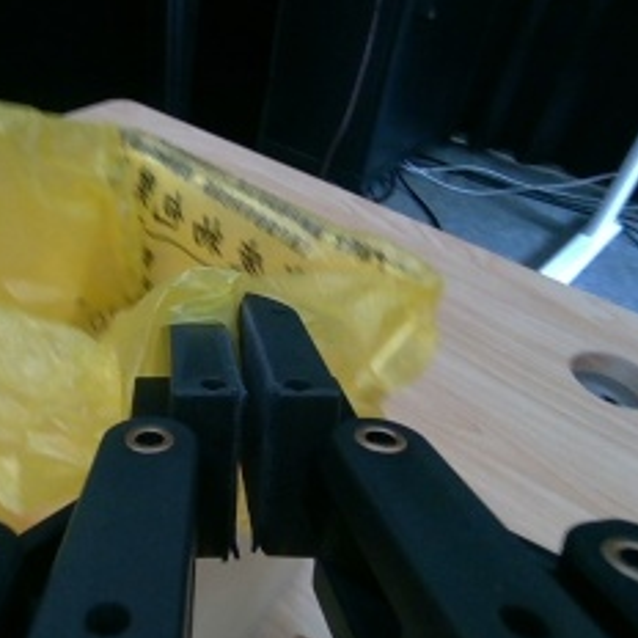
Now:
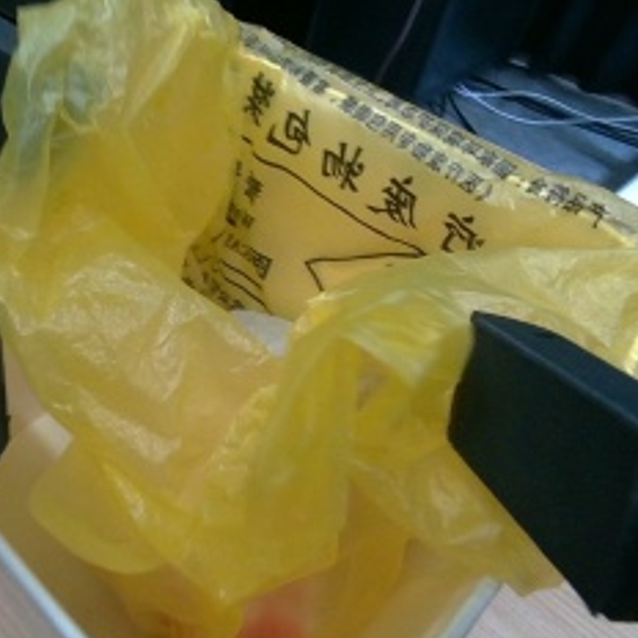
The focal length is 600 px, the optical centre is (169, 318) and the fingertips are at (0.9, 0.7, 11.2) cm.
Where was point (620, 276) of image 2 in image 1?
[380, 297]
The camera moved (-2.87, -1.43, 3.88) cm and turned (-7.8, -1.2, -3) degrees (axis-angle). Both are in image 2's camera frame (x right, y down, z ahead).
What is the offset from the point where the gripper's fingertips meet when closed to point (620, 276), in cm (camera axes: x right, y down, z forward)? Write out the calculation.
Same point in image 1: (380, 297)
Lens distortion: small
Corrected for the turn = (380, 297) rotated by (7.8, 1.2, 3) degrees = (400, 226)
Disparity in x = 400 - 620 = -220 px
Pixels from centre = 400 - 169 = 231 px
Depth = (focal length · move right - pixels from centre · move ahead) / disparity = (600 · (-2.87) - 231 · 3.88) / (-220) = (-1722 - 896.28) / (-220) = -2618.28 / (-220) = 11.9 cm
Right of the camera = (x - centre x) · depth / focal length = (620 - 169) · 11.9 / 600 = 8.9 cm
Down from the camera = (y - centre y) · depth / focal length = (276 - 318) · 11.9 / 600 = -0.8 cm
From the fingertips = (right, down, depth) - fingertips = (8.9, -0.8, 11.9) - (0.9, 0.7, 11.2) = (8.0, -1.5, 0.7) cm
Would closing now pinch that exact spot? no
